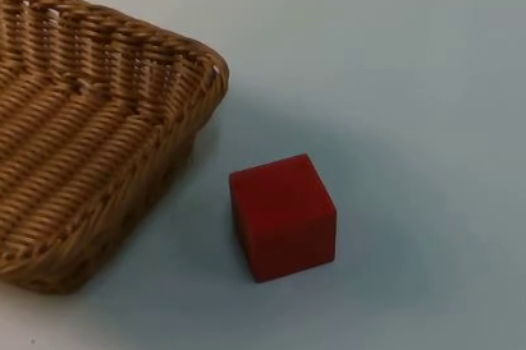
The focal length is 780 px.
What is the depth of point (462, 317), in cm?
44.7
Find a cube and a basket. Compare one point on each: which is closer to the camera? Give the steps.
Cube: pixel (283, 216), depth ≈ 43.2 cm
Basket: pixel (82, 15), depth ≈ 52.2 cm
Comparison: 43.2 < 52.2
Closer to the camera: cube
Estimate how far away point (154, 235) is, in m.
0.486
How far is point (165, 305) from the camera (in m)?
0.452
